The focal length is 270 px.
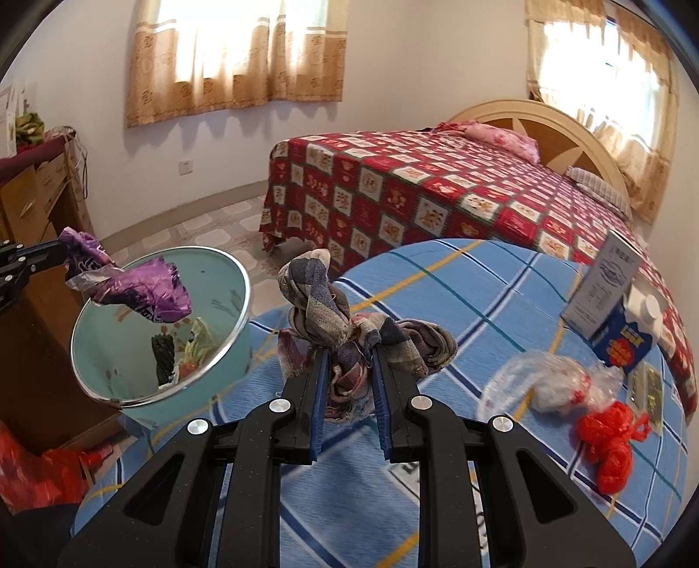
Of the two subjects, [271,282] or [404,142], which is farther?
[271,282]

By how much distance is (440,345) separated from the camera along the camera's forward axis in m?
0.127

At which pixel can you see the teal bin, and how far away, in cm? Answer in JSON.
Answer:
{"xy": [217, 280], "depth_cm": 31.8}

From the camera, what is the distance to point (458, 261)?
0.302 metres

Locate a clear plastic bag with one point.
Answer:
(551,385)

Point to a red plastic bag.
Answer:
[612,442]

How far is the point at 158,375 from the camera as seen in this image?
1.059 ft

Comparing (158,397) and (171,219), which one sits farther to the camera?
(171,219)

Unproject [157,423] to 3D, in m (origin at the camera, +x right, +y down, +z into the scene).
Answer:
(-0.152, 0.111, 0.158)

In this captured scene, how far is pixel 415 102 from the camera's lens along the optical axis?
89.03 inches

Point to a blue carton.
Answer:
(625, 344)

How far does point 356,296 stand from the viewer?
24.0 centimetres

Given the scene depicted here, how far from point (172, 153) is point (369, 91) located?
174.8 centimetres

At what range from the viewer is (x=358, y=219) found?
2.611 ft

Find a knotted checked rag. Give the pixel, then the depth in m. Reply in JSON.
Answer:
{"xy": [323, 297], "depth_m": 0.118}

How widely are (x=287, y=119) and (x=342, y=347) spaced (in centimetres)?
202.7

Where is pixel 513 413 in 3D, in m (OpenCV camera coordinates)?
(0.132, 0.100, 0.165)

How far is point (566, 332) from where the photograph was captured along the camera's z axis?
0.231 meters

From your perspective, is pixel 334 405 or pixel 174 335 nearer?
pixel 334 405

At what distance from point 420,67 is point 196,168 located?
2353mm

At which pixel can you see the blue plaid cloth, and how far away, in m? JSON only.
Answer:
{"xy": [481, 297], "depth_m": 0.260}

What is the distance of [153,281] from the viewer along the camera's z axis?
0.169 meters

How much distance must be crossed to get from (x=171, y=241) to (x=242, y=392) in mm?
1553
